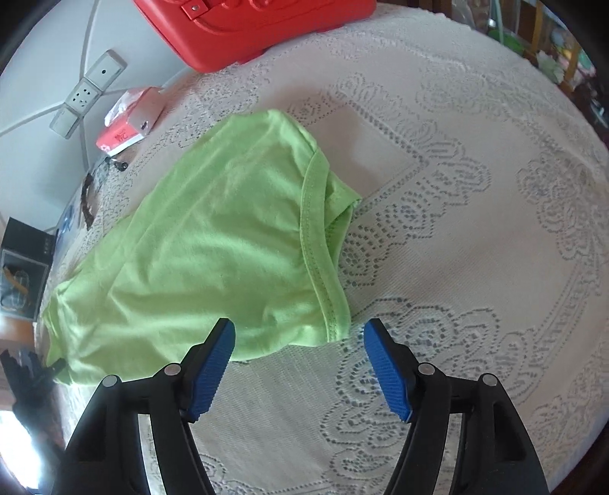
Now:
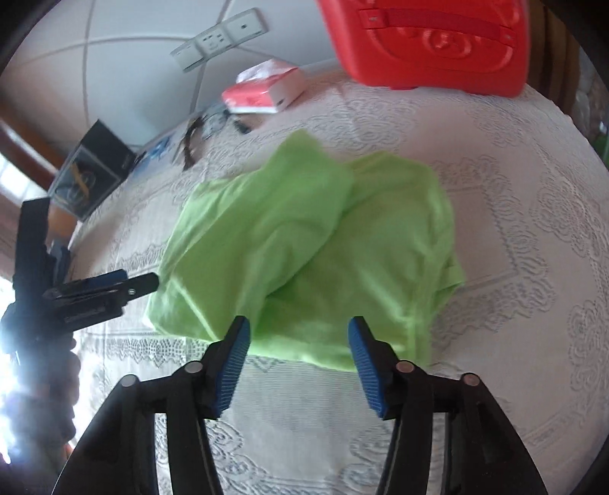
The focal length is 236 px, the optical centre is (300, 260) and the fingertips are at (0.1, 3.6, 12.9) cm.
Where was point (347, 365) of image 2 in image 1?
[262, 348]
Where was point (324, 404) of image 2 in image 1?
[270, 399]
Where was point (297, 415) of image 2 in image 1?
[251, 421]
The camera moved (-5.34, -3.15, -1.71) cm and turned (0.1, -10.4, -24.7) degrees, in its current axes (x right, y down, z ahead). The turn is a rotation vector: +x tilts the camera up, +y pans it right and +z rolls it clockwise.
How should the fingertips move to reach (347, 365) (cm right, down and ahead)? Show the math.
Same point in image 1: (262, 348)
Lens distortion: too large to triangulate
Estimated depth: about 15.5 cm
Right of the camera: about 3.4 cm
Down from the camera: about 7.5 cm
Offset = (right, down, depth) - fingertips = (3.4, 7.5, 15.5) - (0.1, 3.6, 12.9) = (3.3, 3.9, 2.6) cm
If I closed now, would that point be between the fingertips? no
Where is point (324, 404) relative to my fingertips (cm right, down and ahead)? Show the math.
Same point in image 1: (270, 399)
Lens distortion: too large to triangulate
Estimated depth: about 16.2 cm
Right of the camera: about 2.0 cm
Down from the camera: about 11.5 cm
Offset = (right, down, depth) - fingertips = (2.0, 11.5, 16.2) - (0.1, 3.6, 12.9) = (1.9, 7.9, 3.3) cm
If I closed now, would that point be between the fingertips? no
